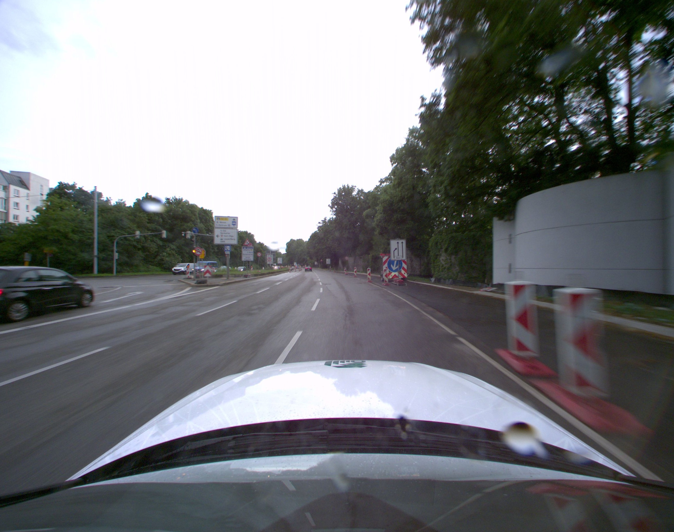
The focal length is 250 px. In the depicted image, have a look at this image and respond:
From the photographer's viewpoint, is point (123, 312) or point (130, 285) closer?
point (123, 312)

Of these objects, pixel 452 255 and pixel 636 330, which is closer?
pixel 636 330

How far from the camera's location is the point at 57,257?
33.7m

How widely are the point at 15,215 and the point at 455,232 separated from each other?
282 ft

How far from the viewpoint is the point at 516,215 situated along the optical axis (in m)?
11.7

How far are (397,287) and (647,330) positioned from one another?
37.4 ft

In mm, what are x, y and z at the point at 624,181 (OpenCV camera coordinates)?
(9004, -2592, 8027)

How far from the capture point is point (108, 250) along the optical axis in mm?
35769

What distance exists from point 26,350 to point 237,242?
2053 cm

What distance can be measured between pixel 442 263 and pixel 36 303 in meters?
22.5

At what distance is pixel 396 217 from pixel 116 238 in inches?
1573

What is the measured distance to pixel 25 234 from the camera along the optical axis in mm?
30634

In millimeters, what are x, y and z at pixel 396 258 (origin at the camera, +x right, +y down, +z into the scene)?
(4319, -474, 19700)

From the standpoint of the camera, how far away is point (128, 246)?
3840 cm

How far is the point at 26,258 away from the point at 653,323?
177 ft

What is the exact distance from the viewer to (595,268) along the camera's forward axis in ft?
27.8

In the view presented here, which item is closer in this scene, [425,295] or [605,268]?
[605,268]

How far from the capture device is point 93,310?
817 centimetres

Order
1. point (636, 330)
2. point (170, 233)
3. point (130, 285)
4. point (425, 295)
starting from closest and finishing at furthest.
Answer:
point (636, 330), point (425, 295), point (130, 285), point (170, 233)

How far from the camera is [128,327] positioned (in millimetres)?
5994

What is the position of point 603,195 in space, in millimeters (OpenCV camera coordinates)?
(8654, -2232, 8321)

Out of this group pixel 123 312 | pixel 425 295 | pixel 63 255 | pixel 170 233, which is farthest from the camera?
pixel 170 233

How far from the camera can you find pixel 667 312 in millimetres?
6295
